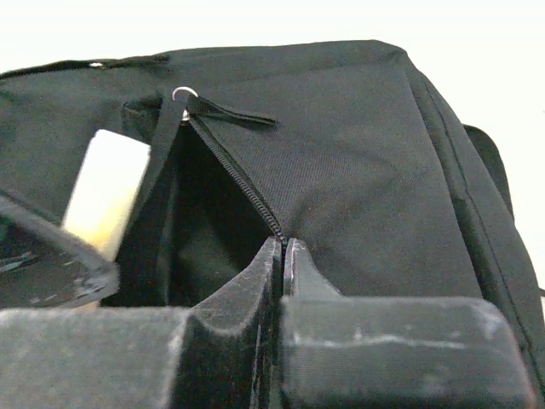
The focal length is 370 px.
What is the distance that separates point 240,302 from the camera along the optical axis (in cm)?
8.2

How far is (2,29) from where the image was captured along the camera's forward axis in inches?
13.79

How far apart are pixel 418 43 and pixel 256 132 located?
0.29 m

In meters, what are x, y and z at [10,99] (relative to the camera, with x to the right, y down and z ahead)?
(-0.149, -0.060, 0.222)

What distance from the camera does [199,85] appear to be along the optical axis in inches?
9.37

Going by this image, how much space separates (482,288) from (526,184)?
17.4 centimetres

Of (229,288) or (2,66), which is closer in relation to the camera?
(229,288)

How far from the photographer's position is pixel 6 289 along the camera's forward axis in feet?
0.41

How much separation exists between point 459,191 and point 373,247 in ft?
0.31

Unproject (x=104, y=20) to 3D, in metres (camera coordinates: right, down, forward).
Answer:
(-0.160, -0.177, 0.364)

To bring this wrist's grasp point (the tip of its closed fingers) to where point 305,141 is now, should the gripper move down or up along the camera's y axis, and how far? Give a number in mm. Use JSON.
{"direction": "up", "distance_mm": 54}

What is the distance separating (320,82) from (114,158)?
0.15m

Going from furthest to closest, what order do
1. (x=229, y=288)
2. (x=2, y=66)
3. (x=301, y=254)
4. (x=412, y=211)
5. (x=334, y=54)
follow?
1. (x=2, y=66)
2. (x=334, y=54)
3. (x=412, y=211)
4. (x=301, y=254)
5. (x=229, y=288)

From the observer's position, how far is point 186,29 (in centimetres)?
36.9

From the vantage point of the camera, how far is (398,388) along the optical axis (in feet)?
0.09

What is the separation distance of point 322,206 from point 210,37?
0.847 feet

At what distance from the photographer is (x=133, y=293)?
8.68 inches

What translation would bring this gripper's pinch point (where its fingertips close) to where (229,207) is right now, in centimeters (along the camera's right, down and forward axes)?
(-3.2, -1.6, 8.1)

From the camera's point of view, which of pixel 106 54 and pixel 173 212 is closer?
pixel 173 212

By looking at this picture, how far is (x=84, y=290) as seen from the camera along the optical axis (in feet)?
0.48

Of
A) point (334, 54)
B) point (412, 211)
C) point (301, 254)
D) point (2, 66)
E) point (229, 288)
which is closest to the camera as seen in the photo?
point (229, 288)

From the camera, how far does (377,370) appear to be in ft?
0.10

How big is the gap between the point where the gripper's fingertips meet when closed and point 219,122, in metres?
0.09

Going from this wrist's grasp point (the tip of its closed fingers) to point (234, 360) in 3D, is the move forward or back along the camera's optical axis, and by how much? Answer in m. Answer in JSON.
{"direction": "back", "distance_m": 0.099}

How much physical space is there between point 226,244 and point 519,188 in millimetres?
292

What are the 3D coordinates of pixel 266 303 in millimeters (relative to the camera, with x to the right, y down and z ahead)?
(-1, 22, 82)

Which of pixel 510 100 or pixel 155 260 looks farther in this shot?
pixel 510 100
